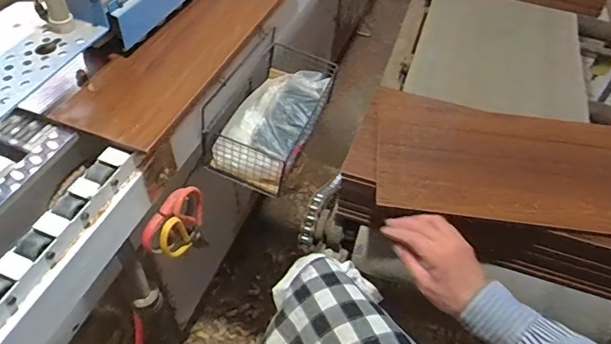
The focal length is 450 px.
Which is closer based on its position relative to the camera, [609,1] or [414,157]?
[414,157]

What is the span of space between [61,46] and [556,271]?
75.3cm

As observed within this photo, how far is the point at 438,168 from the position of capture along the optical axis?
68.2 cm

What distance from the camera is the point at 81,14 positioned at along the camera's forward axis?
556 millimetres

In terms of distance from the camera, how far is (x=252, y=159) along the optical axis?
25.88 inches

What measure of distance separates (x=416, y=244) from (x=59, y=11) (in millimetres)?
521

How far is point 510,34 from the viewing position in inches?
51.21

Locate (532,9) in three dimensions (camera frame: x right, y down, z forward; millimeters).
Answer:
(674, -483, 1302)

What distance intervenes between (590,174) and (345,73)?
1.70 metres

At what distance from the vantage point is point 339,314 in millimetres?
607

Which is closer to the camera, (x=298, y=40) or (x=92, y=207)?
(x=92, y=207)

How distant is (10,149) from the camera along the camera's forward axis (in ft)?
1.69

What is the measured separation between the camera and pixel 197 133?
66.1cm

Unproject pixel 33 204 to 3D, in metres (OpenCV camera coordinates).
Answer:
(-0.324, 0.038, 0.531)

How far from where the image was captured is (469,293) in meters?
0.52

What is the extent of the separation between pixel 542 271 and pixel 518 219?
4.99 inches

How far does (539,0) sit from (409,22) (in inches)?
15.74

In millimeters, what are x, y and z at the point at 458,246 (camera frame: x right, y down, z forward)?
(185, 89, 547)

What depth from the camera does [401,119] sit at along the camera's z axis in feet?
2.52

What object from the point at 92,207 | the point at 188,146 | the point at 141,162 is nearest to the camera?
the point at 92,207

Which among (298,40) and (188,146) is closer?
(188,146)

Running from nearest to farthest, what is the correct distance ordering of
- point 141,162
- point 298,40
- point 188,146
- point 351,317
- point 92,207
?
point 92,207, point 141,162, point 351,317, point 188,146, point 298,40

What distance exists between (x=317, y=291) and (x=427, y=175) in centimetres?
23.4
